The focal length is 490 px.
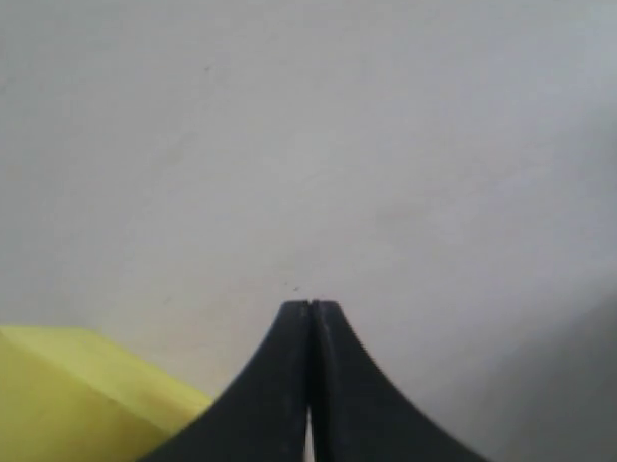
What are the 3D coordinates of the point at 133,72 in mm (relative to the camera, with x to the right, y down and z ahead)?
(-70, -63, 195)

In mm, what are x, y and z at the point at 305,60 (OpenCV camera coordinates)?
(-1, -69, 197)

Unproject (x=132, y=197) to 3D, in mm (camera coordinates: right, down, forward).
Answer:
(-66, -13, 185)

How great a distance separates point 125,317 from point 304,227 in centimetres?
7.1

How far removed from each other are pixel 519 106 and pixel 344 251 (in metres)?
0.09

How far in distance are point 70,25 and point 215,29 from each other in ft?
0.19

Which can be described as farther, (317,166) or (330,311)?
(317,166)

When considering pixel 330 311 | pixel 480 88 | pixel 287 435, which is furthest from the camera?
pixel 480 88

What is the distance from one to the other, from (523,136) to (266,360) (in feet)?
0.49

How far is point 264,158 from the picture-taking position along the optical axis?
0.621 feet

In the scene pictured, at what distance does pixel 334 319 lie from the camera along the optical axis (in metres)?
0.10

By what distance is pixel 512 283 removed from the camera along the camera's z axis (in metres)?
0.18

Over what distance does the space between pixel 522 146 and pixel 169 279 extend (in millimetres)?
143

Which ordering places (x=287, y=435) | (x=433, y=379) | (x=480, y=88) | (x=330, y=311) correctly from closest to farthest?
(x=287, y=435) → (x=330, y=311) → (x=433, y=379) → (x=480, y=88)

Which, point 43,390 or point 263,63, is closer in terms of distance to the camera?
point 43,390

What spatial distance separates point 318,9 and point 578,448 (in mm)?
189

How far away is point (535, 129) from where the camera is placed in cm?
19.3

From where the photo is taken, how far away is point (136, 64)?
0.641 ft

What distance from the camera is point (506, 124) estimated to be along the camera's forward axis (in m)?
0.19

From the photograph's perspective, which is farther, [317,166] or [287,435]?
[317,166]

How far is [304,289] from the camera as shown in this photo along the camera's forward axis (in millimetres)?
180

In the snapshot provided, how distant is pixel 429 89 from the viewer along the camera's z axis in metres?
0.20

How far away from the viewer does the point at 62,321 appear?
17.6cm
